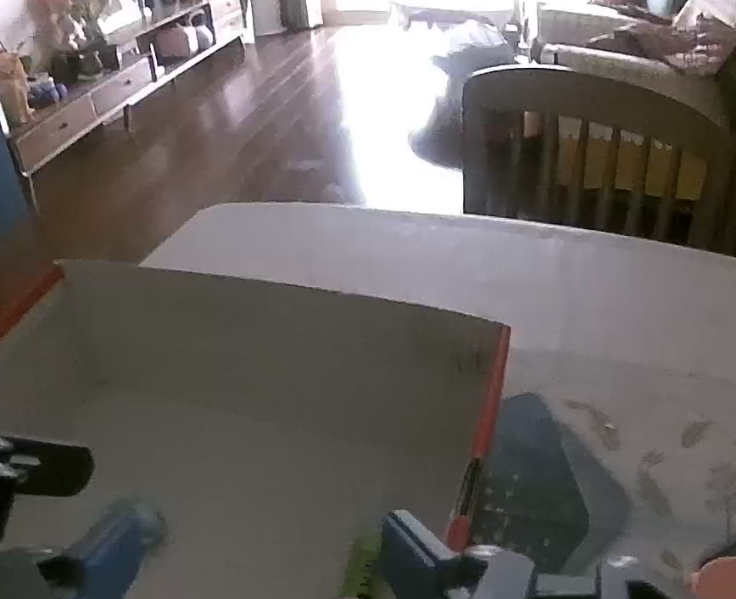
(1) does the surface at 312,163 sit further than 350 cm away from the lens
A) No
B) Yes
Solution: A
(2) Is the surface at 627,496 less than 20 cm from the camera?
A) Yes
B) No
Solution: B
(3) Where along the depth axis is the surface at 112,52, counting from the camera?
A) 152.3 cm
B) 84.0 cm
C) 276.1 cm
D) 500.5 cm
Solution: C
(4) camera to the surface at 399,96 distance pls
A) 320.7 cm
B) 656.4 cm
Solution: A
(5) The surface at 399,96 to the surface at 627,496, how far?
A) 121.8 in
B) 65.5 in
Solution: A
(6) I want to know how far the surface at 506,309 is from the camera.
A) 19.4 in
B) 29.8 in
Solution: A
